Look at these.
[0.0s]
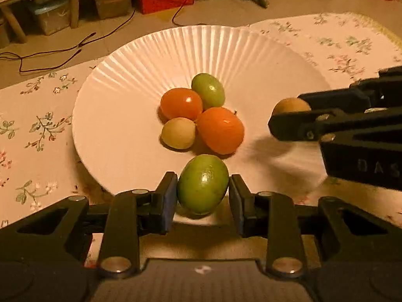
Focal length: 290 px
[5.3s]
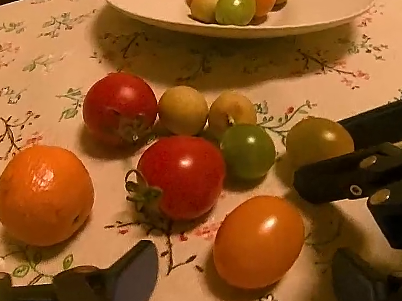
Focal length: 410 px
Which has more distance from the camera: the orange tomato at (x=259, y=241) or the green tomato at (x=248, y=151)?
the green tomato

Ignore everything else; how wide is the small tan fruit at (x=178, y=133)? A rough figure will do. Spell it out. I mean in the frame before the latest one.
three centimetres

